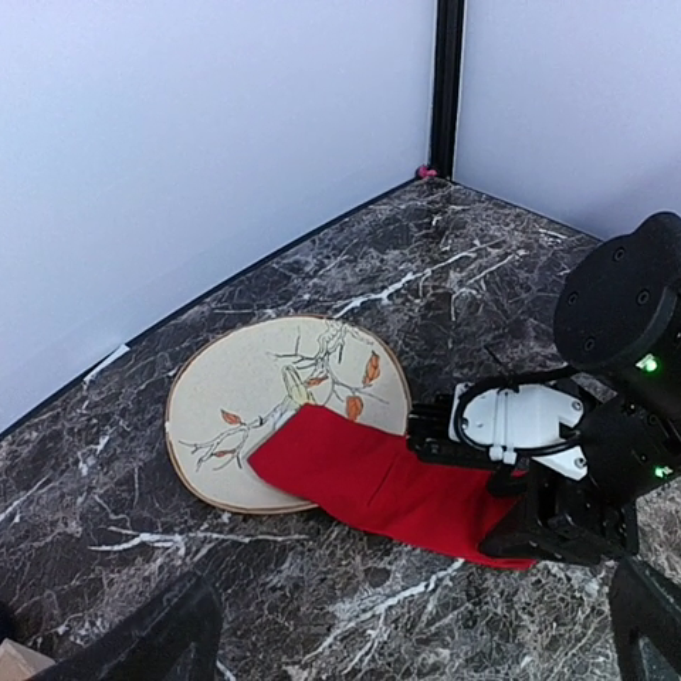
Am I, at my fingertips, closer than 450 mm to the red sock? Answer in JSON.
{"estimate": true}
